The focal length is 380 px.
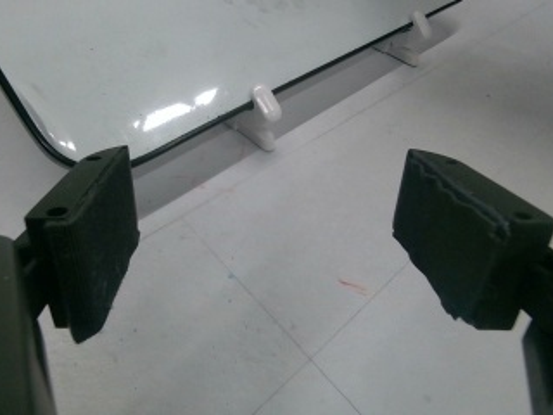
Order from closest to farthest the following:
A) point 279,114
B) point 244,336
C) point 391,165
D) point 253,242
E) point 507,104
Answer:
point 244,336 → point 253,242 → point 279,114 → point 391,165 → point 507,104

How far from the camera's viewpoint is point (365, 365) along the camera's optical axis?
15.8cm

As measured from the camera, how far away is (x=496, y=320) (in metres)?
0.085

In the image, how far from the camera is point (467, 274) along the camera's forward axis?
86 millimetres

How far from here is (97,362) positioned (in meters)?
0.142

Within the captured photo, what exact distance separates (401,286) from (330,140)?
0.343 ft

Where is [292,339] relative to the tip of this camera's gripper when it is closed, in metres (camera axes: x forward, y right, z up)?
(0.052, 0.011, -0.061)

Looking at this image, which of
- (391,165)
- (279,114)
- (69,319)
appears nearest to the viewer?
(69,319)

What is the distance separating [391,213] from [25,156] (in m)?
0.211

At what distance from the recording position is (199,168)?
0.215 meters

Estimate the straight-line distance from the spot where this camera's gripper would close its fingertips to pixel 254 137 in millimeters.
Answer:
128

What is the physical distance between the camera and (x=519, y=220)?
3.03 inches

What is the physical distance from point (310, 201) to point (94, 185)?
0.469 ft

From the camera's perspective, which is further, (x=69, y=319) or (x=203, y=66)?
(x=203, y=66)

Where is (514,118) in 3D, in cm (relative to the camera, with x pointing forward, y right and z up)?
(29.4, 17.6, 6.6)

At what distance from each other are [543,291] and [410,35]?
0.915 ft

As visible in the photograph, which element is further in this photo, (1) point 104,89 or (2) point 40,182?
(2) point 40,182

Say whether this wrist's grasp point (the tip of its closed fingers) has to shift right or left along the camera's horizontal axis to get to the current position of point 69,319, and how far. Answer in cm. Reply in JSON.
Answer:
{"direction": "left", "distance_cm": 3.9}

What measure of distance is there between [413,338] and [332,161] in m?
0.111

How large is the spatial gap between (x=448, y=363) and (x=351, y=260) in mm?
59

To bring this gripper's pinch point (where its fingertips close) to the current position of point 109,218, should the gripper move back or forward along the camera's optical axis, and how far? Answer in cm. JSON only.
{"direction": "back", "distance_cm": 2.0}

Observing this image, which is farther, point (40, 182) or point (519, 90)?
point (519, 90)

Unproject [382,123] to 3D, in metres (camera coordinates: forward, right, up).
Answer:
(0.267, 0.073, 0.058)

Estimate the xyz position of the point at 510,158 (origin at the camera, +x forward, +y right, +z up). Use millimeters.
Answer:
(263, 155, 33)

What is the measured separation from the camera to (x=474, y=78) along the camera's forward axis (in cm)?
32.4

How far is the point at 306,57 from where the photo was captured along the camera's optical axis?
0.237 m

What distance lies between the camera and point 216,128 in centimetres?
24.0
